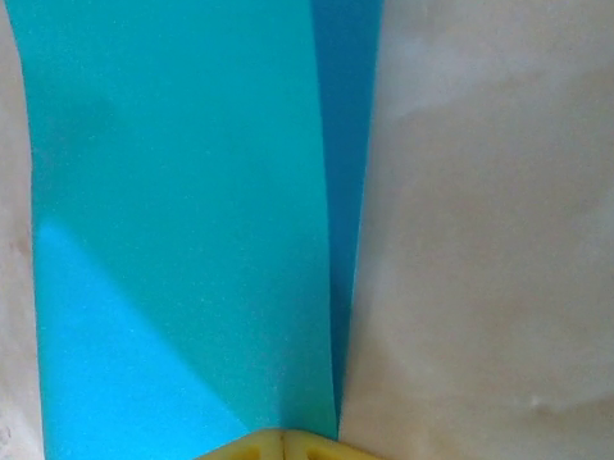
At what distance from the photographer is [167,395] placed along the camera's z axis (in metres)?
0.115

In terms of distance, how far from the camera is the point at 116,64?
0.337ft

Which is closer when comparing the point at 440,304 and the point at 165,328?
the point at 440,304

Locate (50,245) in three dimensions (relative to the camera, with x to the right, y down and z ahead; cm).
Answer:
(-7.2, 0.4, 13.8)

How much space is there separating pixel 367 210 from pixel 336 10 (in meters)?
0.027

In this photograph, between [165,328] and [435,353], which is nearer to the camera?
[435,353]

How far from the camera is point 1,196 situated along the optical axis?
162 mm

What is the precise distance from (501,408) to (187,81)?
0.072 meters

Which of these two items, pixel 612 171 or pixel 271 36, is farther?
pixel 271 36

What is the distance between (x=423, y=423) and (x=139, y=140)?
7.6 cm

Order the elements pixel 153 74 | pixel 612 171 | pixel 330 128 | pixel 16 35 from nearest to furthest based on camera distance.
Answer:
pixel 612 171 < pixel 330 128 < pixel 153 74 < pixel 16 35

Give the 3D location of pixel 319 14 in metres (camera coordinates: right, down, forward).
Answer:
(0.002, -0.029, 0.070)

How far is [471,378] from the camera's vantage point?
66mm

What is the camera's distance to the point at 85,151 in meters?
0.118

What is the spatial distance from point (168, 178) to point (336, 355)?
48 millimetres

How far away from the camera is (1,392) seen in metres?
0.211

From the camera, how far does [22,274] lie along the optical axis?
164 mm

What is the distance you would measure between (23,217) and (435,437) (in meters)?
0.139

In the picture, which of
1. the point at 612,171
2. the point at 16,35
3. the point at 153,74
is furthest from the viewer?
the point at 16,35

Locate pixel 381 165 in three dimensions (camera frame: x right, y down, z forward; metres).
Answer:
(0.010, -0.009, 0.069)

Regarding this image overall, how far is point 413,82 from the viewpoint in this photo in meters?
0.064

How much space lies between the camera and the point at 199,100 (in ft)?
0.292

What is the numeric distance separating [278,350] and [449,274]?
3.6 cm
